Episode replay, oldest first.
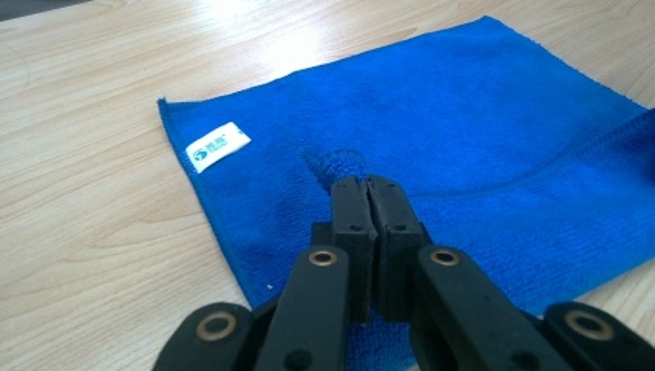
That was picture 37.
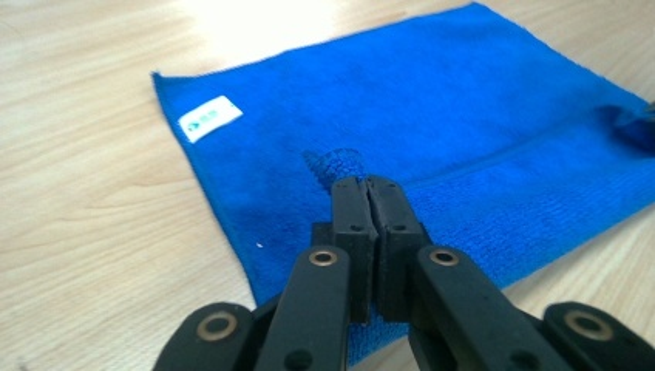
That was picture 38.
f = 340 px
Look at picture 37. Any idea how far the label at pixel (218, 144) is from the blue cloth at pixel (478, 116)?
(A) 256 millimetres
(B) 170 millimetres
B

